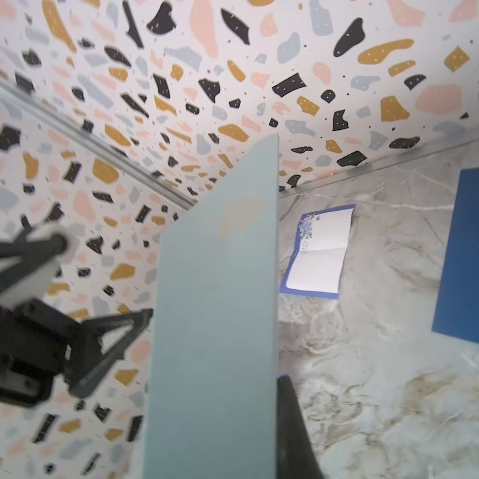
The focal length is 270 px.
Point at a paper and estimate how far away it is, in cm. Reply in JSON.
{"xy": [311, 278], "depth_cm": 47.7}
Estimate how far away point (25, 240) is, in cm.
17.8
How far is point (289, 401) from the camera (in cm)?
8.0
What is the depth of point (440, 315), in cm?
32.5
